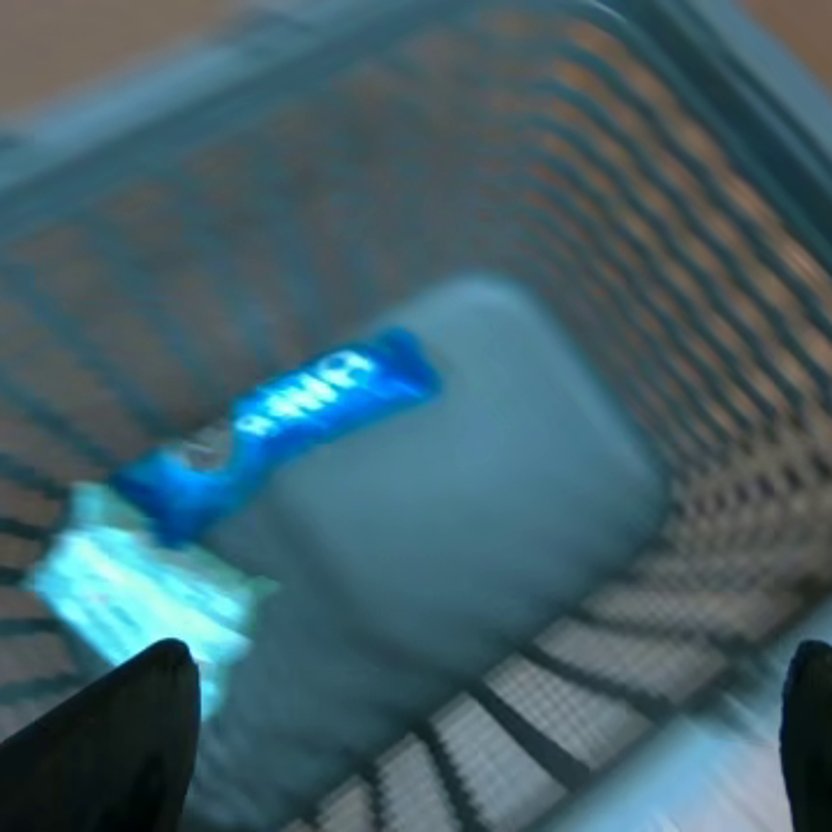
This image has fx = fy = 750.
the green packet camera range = 42 centimetres
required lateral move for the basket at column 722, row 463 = Right
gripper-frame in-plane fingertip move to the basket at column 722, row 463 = Right 14 centimetres, down 14 centimetres
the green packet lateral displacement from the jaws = Left 19 centimetres
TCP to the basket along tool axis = 30 centimetres
